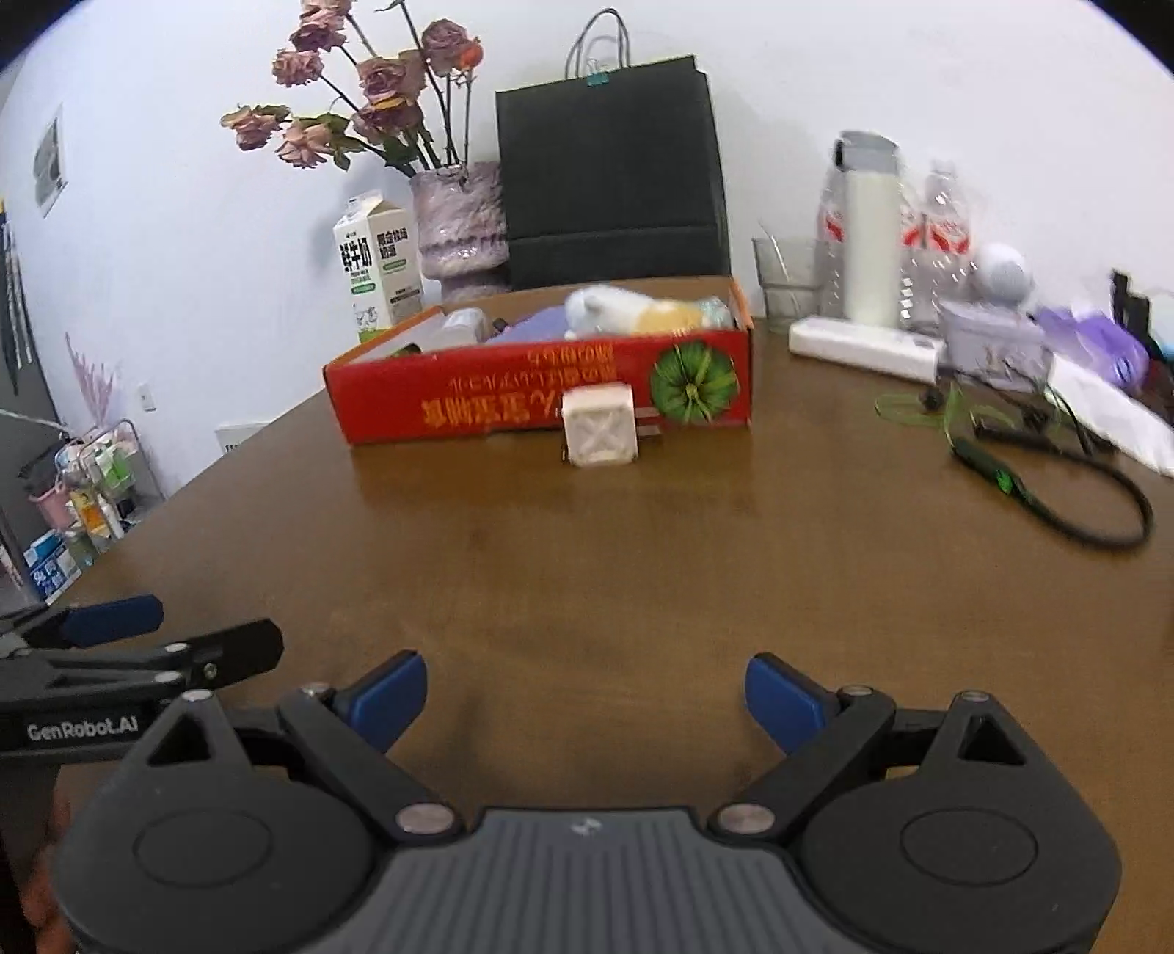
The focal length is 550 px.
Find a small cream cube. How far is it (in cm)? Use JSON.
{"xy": [600, 430], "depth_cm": 32.7}
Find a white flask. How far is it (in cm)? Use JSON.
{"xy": [872, 235], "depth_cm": 42.6}
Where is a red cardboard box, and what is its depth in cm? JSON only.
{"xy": [514, 397], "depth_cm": 37.4}
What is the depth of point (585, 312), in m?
0.413
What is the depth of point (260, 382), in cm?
101.3
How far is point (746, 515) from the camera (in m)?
0.274
